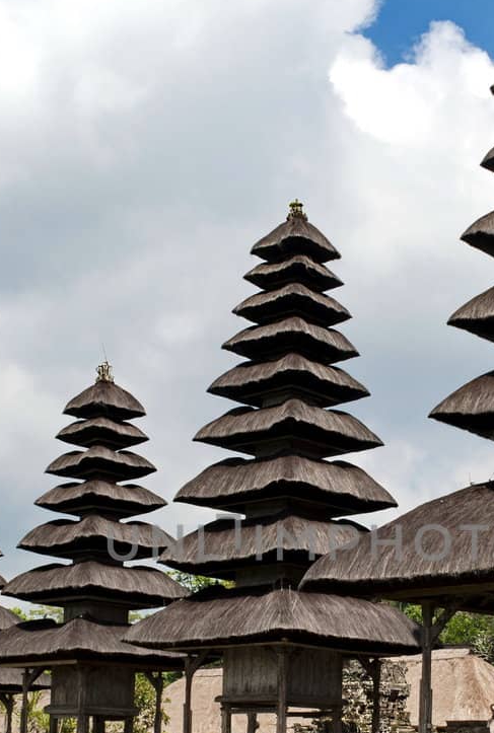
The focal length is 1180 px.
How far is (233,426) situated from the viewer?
85.0ft

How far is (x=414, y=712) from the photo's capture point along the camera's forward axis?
36188 mm

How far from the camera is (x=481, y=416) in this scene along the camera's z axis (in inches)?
717

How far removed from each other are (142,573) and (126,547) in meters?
0.87

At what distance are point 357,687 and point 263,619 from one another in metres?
16.2

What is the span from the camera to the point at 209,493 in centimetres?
2541

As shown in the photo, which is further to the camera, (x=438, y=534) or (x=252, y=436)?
(x=252, y=436)

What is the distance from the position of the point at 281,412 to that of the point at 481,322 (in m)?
7.02

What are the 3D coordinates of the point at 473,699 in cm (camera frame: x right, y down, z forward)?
(699, 1025, 3512)

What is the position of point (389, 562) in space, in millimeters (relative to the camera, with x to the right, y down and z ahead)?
(2097, 2886, 17154)

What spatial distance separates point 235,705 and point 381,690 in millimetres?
8190

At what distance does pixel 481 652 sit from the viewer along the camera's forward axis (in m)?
52.2

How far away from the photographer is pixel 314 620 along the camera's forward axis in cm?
2203

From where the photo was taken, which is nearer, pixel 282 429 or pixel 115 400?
pixel 282 429

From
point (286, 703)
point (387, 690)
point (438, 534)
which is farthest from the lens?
point (387, 690)

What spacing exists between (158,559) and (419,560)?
37.7ft

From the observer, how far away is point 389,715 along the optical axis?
32.0m

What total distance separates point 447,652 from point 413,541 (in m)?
24.0

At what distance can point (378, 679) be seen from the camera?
81.4 ft

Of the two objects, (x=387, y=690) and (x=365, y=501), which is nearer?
(x=365, y=501)

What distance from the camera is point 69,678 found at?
31.3 metres

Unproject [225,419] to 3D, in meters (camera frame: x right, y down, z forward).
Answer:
(-0.47, 1.19, 26.51)

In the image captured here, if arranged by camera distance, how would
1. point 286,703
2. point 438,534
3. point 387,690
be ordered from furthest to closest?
point 387,690 → point 286,703 → point 438,534
